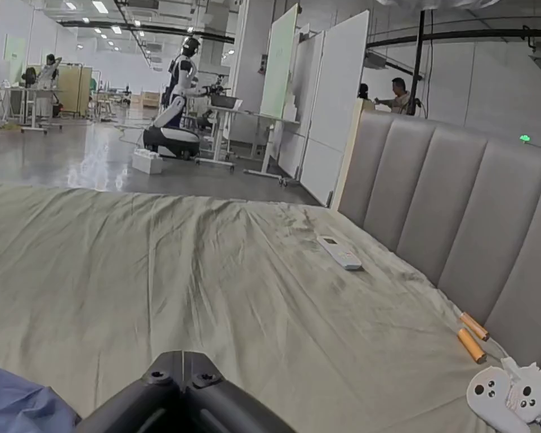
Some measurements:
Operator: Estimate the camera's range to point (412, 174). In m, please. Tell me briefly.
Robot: It's roughly 0.78 m from the lens.
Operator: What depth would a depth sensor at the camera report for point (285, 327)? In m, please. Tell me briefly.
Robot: Looks like 0.44 m.
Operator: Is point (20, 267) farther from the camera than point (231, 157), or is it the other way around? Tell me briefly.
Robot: Point (231, 157) is more distant.
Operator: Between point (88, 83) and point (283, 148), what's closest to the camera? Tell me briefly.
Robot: That's point (283, 148).
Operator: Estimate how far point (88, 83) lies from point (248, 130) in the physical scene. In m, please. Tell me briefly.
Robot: Estimated: 3.72 m.
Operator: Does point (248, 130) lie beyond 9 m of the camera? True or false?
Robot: false
